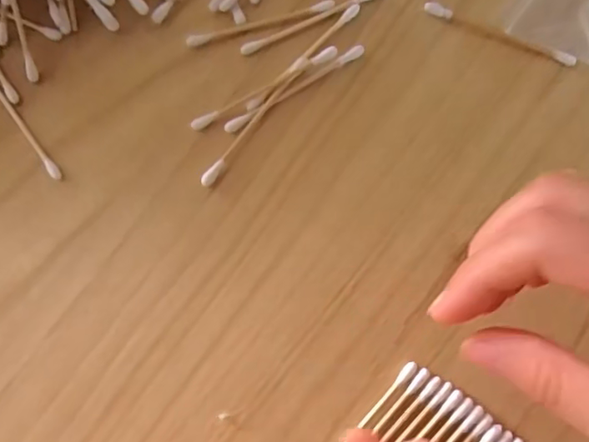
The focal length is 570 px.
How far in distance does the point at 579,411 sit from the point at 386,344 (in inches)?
3.44

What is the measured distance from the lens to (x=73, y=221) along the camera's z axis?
0.252m

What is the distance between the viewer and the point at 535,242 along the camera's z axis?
160mm

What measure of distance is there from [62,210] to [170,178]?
0.050 metres

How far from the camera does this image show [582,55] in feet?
0.831

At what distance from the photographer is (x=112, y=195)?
25.3 centimetres

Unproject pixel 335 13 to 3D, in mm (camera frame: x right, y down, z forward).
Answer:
(19, -95, 262)

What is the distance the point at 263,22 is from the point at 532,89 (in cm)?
12.6

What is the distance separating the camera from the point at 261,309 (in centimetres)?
24.3

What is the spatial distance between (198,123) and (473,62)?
0.127m

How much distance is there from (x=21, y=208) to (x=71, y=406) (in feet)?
0.293

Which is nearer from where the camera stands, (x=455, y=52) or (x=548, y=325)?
(x=548, y=325)

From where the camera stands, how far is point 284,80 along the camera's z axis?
10.14 inches

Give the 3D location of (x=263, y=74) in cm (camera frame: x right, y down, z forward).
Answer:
(-1.4, -6.7, 25.9)

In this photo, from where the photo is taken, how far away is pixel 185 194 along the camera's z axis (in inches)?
9.90

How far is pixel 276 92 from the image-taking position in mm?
257

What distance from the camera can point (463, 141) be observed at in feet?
0.830

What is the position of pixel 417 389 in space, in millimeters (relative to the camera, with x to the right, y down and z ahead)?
(50, 68, 231)

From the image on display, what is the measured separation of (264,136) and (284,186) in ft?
0.081

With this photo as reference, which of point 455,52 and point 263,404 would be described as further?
point 455,52

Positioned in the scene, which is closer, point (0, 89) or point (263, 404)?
point (263, 404)
